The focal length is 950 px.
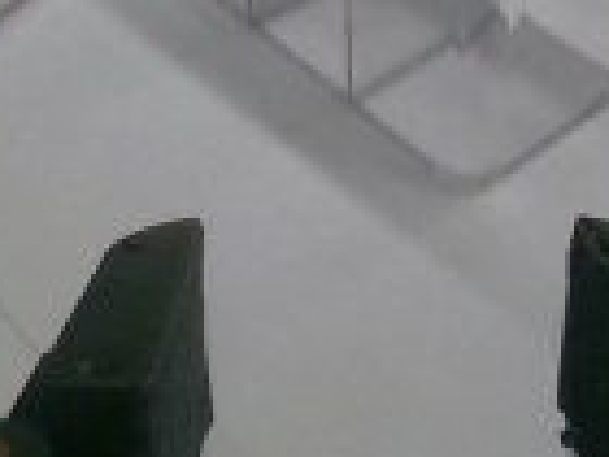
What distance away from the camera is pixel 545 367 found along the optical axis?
19.2 cm

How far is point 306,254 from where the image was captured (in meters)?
0.213

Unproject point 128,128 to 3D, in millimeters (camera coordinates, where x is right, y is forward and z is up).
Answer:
(-45, 241, 25)

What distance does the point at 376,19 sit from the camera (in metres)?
0.211

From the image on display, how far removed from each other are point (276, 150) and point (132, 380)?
0.163 m

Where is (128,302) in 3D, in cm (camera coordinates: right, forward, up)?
(-1.6, 8.7, -0.7)

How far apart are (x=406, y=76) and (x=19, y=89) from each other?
0.107 metres

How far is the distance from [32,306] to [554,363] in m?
0.112

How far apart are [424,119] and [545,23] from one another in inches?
1.45

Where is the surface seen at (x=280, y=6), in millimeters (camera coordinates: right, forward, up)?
(-6, 242, 57)

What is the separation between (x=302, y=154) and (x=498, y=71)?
0.188ft

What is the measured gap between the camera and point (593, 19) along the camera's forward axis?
204mm

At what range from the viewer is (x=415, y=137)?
226 millimetres

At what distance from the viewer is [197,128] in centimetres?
24.0

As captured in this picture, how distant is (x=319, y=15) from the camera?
0.229 metres

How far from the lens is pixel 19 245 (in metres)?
0.218

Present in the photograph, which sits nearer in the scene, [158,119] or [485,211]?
[485,211]

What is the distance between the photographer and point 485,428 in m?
0.183

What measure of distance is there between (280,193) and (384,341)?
1.88 inches
